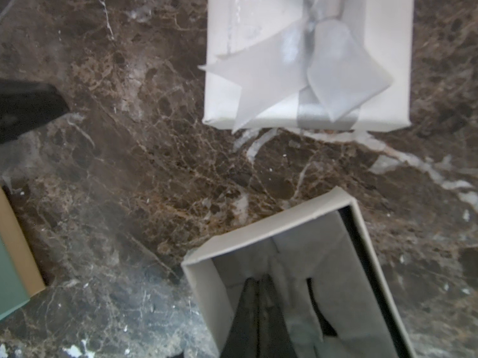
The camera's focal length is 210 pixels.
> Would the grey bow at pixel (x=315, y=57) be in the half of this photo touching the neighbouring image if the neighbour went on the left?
no
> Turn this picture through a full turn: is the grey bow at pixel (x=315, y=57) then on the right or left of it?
right
